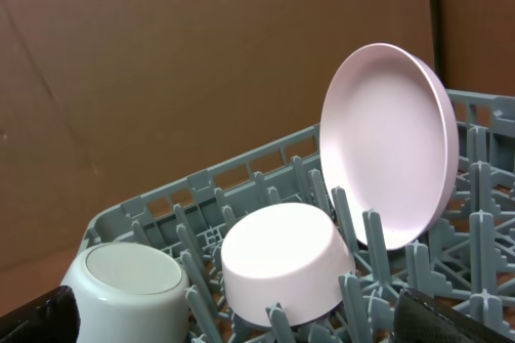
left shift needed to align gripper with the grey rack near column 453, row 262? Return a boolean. false
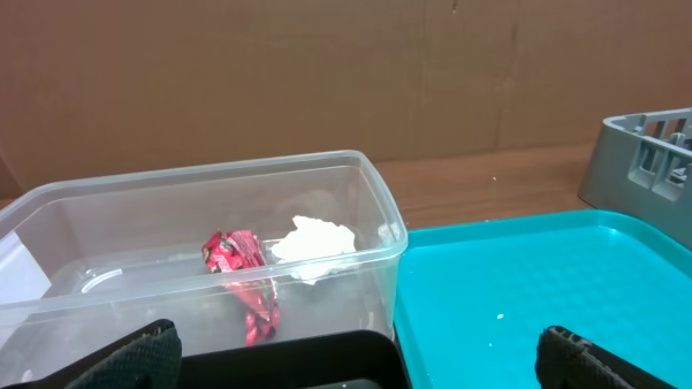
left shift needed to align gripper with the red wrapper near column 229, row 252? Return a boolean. true
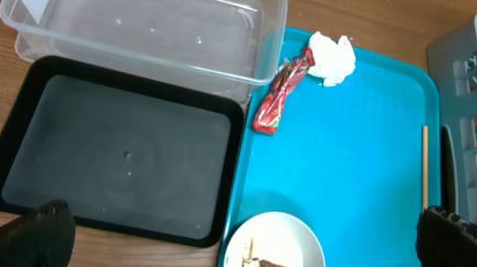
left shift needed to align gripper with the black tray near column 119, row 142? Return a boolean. true
